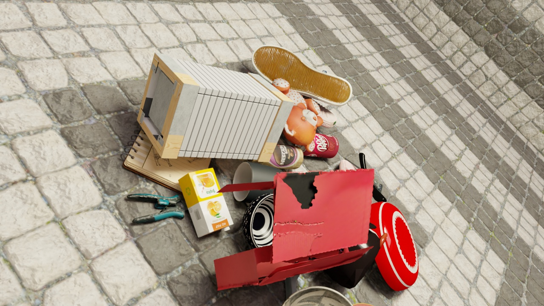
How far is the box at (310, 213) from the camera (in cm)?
61.9
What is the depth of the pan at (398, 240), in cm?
96.2
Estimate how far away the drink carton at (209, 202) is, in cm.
73.8
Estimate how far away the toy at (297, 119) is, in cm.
96.8
